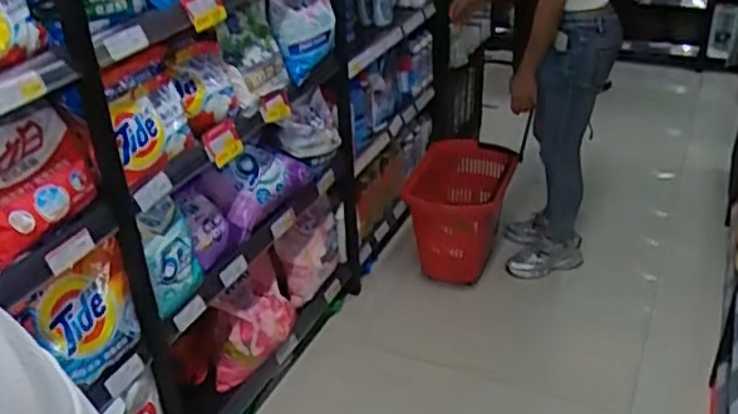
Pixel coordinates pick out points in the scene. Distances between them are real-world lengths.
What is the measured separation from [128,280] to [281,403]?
77.6 cm

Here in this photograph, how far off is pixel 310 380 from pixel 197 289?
0.666 meters

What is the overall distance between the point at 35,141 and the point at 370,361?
51.06 inches

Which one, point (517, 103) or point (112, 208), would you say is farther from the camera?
point (517, 103)

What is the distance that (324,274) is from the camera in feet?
6.850

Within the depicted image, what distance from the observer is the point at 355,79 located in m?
2.140

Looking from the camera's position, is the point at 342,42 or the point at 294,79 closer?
the point at 294,79

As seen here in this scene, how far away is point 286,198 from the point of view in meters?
1.843

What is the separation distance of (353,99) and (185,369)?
0.903 metres

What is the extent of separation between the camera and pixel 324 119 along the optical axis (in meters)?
2.043

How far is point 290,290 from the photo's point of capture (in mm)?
2095

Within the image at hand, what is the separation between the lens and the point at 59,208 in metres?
1.251

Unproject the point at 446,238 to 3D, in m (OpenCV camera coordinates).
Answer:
(0.250, 0.104, 2.345)

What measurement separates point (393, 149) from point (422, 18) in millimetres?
448

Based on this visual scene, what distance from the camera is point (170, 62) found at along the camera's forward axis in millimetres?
1577

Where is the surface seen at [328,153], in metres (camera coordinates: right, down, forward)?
(-0.112, -0.147, 1.995)

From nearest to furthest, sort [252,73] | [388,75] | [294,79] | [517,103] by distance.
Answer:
[252,73]
[294,79]
[517,103]
[388,75]

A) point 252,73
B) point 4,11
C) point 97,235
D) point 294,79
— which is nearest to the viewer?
point 4,11

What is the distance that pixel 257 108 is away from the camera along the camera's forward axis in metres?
1.683

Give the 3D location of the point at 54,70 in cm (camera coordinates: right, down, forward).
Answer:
(-52.0, -22.5, 120.5)

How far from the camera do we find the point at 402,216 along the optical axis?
2.386 meters

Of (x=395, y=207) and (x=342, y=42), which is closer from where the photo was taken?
(x=342, y=42)

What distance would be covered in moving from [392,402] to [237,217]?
773 millimetres
